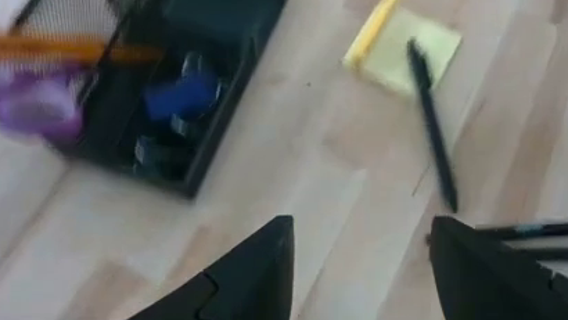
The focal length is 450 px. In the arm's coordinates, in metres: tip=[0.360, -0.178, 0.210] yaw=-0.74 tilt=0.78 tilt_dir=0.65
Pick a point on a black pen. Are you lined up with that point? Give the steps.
Black pen: pixel (417, 57)
Going straight down, the gripper lands at: (289, 309)
Error right in the picture: about 0.100 m
Error up in the picture: about 0.198 m
Picture right, in the arm's axes = (cos(yaw), sin(yaw)) = (cos(-0.74), sin(-0.74)) = (0.738, -0.674)
Picture up, in the arm's axes = (-sin(yaw), cos(yaw)) = (0.674, 0.738)
Move = error right * picture right + error up * picture up = 0.100 * (0.738, -0.674) + 0.198 * (0.674, 0.738) = (0.207, 0.079) m
Goal = tip + move = (0.360, -0.178) + (0.207, 0.079) = (0.567, -0.099) m
Length of the move = sqrt(0.207^2 + 0.079^2) = 0.222 m
Lined up (within 0.02 m)? 0.222 >= 0.02, so no
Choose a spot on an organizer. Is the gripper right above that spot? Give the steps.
Organizer: pixel (191, 0)
Going straight down, the gripper lands at: (289, 309)
Error right in the picture: about -0.089 m
Error up in the picture: about 0.245 m
Picture right, in the arm's axes = (cos(yaw), sin(yaw)) = (cos(-0.74), sin(-0.74)) = (0.738, -0.674)
Picture up, in the arm's axes = (-sin(yaw), cos(yaw)) = (0.674, 0.738)
Move = error right * picture right + error up * picture up = -0.089 * (0.738, -0.674) + 0.245 * (0.674, 0.738) = (0.099, 0.241) m
Goal = tip + move = (0.360, -0.178) + (0.099, 0.241) = (0.459, 0.063) m
Length of the move = sqrt(0.099^2 + 0.241^2) = 0.261 m
Lined up (within 0.02 m)? 0.261 >= 0.02, so no
